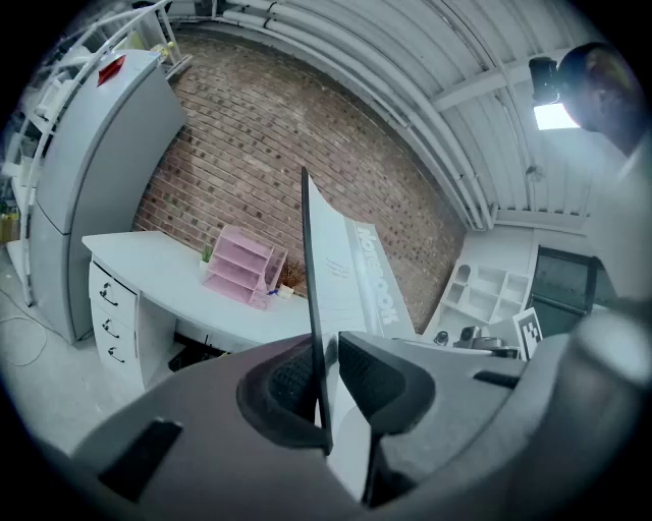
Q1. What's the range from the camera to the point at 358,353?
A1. It's about 83 mm away.

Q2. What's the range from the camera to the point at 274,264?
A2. It's about 1035 mm away.

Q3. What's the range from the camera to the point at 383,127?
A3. It's about 1136 mm away.

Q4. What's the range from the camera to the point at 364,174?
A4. It's about 1157 mm away.

